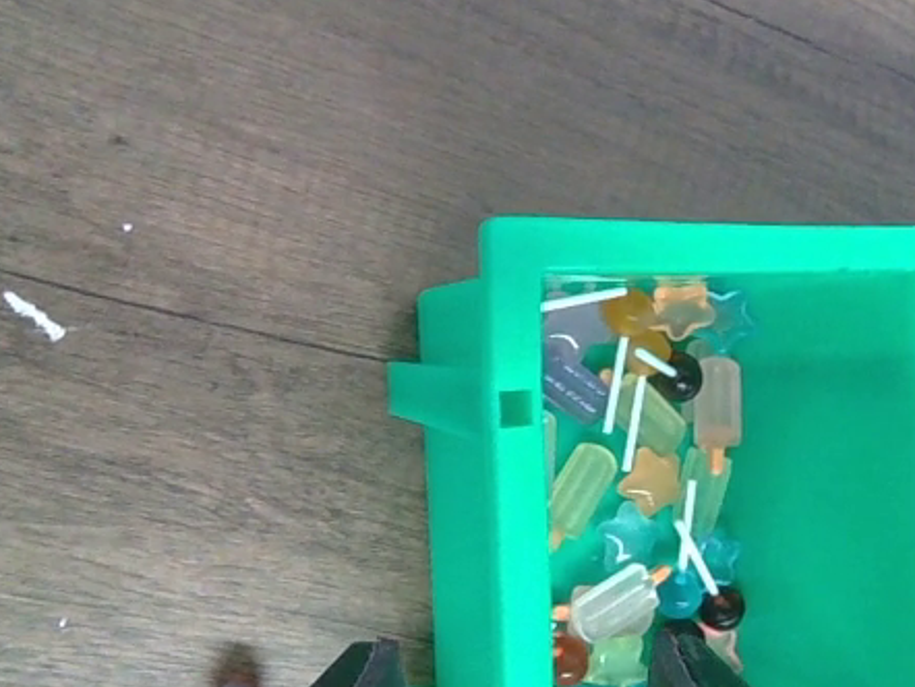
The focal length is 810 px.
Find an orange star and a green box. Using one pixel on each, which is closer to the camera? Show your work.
Orange star: pixel (651, 485), depth ≈ 24.8 cm
Green box: pixel (909, 346), depth ≈ 19.6 cm
Compare the depths: 19.6 < 24.8
Answer: green box
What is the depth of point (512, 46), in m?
0.230
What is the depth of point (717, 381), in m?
0.250
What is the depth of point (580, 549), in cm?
24.2
